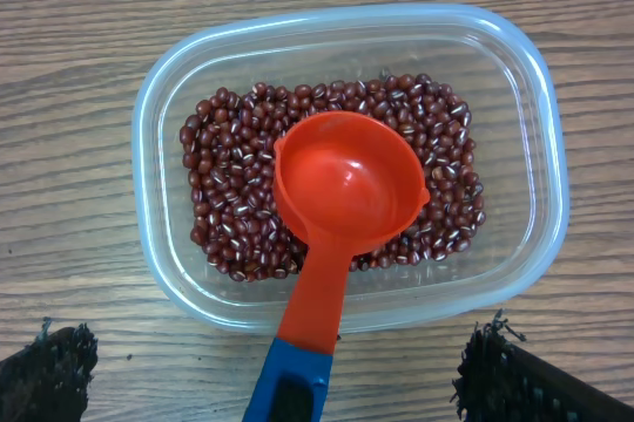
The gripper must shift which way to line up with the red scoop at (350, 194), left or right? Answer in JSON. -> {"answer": "right"}
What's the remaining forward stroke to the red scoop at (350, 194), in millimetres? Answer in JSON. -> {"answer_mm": 90}
